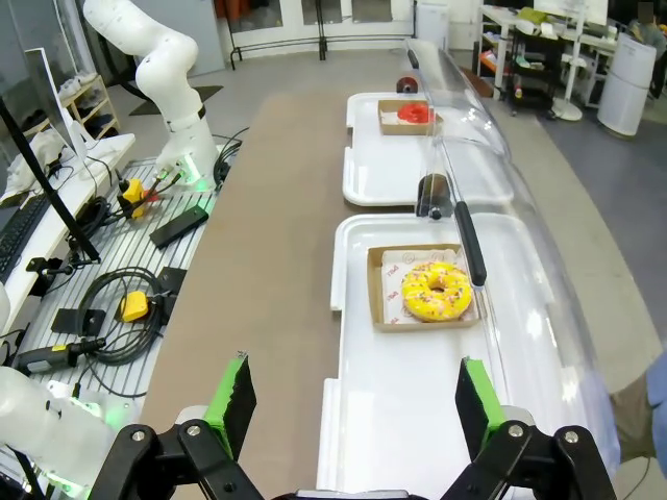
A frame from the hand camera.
Estimate how far from the lens the yellow donut seen at (437, 291) is. Use centimetres. A rough figure will do. Return JSON. Answer: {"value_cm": 50}
Estimate how far from the lens the spot at pixel (466, 106) is. Use centimetres. A rough figure will do. Return JSON. Answer: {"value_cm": 52}
Estimate how far from the lens the spot at pixel (83, 67) is. Use centimetres. A rough figure will do. Return JSON. Answer: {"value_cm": 308}
Estimate how far from the lens the spot at pixel (97, 266) is. Use centimetres. A rough figure will do. Return JSON. Answer: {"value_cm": 83}
Estimate how far from the lens the spot at pixel (518, 142) is. Use centimetres. A rough figure will do. Return JSON. Answer: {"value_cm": 233}
